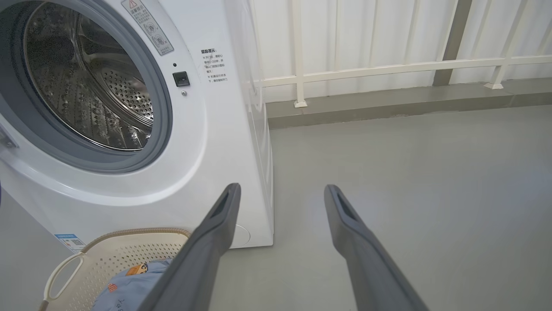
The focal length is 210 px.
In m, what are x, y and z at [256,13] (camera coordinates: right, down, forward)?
(-0.080, -0.627, 0.945)

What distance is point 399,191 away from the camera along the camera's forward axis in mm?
664

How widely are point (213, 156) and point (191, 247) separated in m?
0.333

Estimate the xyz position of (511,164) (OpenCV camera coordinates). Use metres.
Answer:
(0.803, 0.035, 0.685)

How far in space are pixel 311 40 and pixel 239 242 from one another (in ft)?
3.172

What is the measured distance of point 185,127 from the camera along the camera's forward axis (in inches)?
14.69

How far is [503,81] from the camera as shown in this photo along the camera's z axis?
106.7 centimetres

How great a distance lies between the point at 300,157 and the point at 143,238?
23.60 inches

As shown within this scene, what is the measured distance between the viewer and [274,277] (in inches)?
19.47

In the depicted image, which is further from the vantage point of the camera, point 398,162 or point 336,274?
point 398,162

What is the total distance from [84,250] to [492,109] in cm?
165.8

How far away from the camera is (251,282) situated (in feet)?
1.616

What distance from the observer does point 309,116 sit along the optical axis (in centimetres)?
109.2

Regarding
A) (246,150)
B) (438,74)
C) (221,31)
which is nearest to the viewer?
(221,31)

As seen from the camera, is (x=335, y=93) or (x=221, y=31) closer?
(x=221, y=31)

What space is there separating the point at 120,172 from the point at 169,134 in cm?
14.9

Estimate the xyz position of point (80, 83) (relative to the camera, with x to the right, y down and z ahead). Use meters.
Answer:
(-0.540, -0.199, 0.577)

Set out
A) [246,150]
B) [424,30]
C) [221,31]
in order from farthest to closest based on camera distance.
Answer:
1. [424,30]
2. [246,150]
3. [221,31]

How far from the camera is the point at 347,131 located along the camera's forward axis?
1.031 metres

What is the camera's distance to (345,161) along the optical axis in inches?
32.69

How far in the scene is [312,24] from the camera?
3.299 ft

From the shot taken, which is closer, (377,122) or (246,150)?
(246,150)

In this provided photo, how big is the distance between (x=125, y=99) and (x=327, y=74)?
0.885 metres
